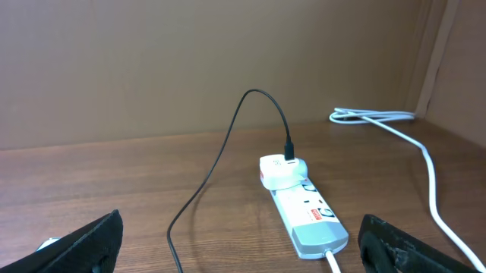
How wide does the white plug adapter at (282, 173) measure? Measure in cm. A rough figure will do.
around 7 cm
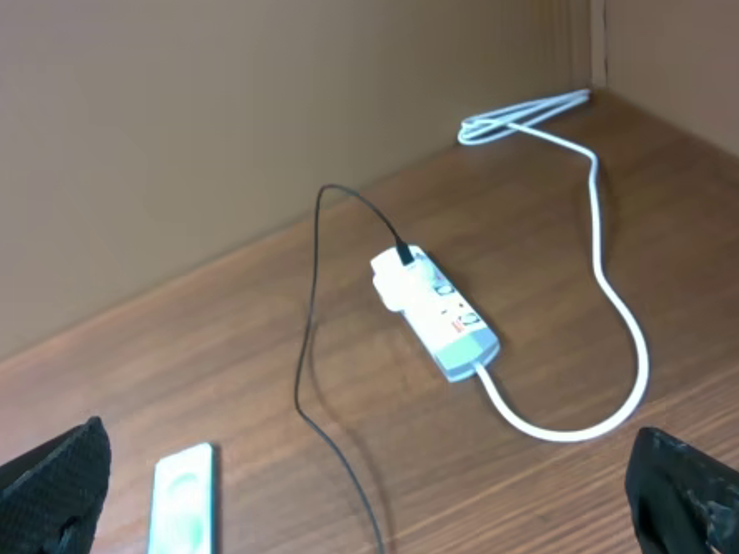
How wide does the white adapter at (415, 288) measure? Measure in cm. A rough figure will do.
around 7 cm
